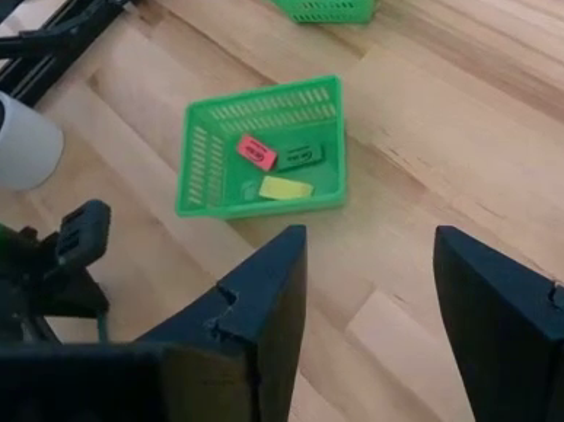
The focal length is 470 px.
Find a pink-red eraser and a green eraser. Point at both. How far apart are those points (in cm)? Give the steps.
Pink-red eraser: at (255, 152), depth ≈ 46.4 cm
Green eraser: at (298, 157), depth ≈ 45.5 cm
Difference in the image plane ≈ 4.2 cm
Depth difference = 46.4 - 45.5 = 0.9 cm
Straight-line distance = √(difference in the image plane² + depth difference²) = √(4.2² + 0.9²) = 4.3 cm
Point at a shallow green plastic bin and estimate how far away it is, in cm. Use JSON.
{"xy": [287, 114], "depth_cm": 45.3}
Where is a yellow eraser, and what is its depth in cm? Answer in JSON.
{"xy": [271, 184], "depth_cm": 44.5}
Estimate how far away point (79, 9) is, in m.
0.625
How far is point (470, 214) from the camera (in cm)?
38.9
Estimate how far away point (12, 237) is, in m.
0.374
